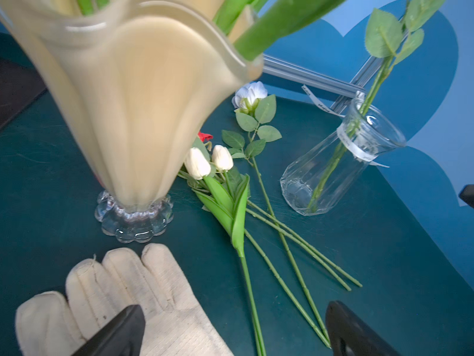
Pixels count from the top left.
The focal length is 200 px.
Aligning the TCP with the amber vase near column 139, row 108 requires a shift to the left.
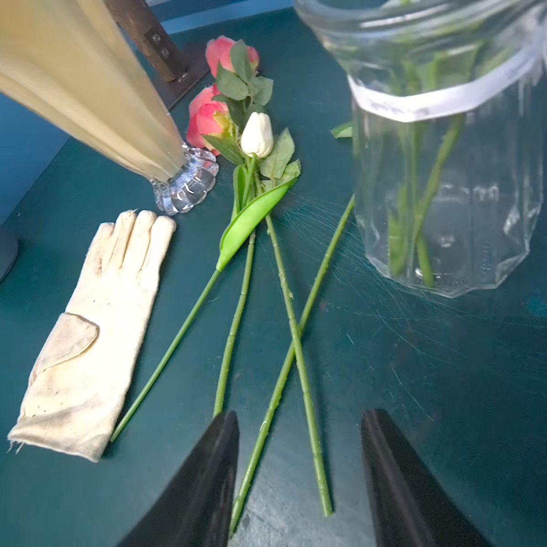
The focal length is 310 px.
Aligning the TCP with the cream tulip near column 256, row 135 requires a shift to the left.
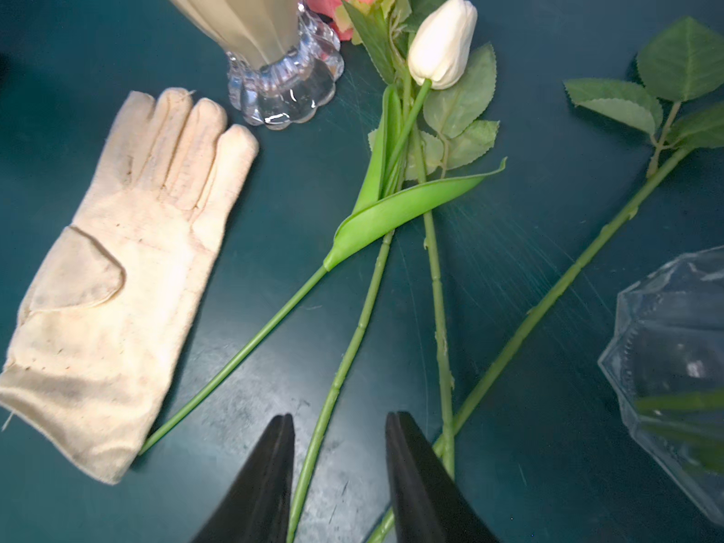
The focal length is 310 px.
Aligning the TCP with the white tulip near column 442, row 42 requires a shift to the right.
